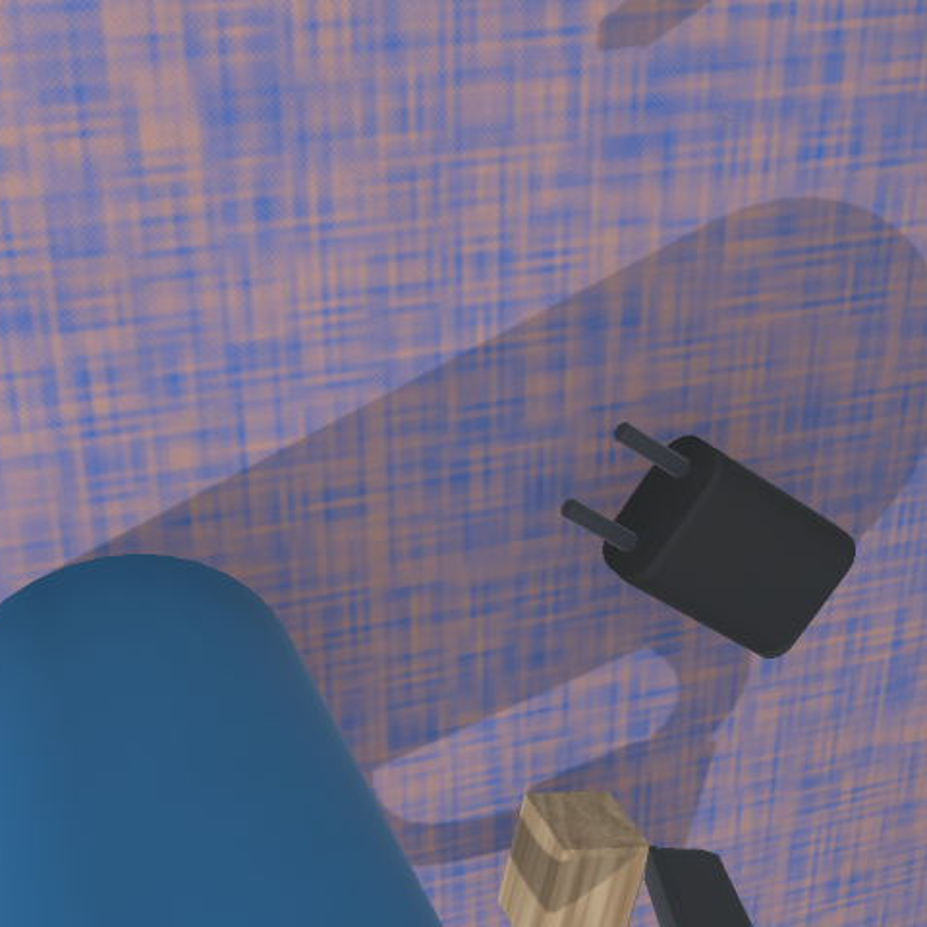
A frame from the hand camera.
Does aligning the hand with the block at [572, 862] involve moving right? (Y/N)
Y
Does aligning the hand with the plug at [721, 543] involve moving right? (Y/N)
Y
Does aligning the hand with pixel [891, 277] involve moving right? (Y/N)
Y
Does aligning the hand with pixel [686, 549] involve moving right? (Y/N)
Y
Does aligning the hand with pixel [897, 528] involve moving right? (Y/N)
Y
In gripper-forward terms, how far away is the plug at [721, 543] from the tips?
13.5 cm or so.
